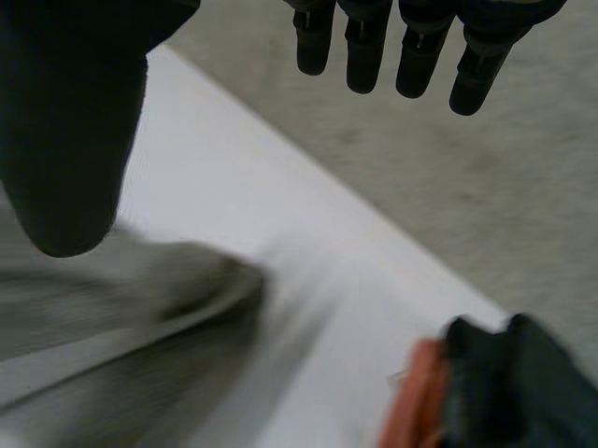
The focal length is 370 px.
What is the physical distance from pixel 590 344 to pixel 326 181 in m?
0.471

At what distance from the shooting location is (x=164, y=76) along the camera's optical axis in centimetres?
58.0

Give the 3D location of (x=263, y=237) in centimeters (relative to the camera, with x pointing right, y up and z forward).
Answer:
(-3.5, -1.8, 39.1)

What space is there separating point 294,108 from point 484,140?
0.297 m

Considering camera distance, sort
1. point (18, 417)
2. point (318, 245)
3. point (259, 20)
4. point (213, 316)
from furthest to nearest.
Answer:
1. point (259, 20)
2. point (318, 245)
3. point (213, 316)
4. point (18, 417)

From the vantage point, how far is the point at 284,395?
0.885ft

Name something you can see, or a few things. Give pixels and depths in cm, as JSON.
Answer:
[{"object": "towel", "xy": [112, 318], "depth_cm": 23.6}]

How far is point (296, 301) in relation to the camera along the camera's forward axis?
34.2cm

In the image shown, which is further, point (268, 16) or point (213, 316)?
point (268, 16)

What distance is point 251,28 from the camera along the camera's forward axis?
1.994 feet

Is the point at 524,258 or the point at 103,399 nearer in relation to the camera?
the point at 103,399

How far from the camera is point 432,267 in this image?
1.847 ft

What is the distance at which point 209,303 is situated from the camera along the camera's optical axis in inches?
10.88

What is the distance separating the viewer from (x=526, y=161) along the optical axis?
503 mm

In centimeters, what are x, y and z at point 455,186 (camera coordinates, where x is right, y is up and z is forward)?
(24.0, 5.2, 55.2)

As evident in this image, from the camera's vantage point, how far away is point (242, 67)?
639 millimetres

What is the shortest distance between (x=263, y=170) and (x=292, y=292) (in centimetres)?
21.4

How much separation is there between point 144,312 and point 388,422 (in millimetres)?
204
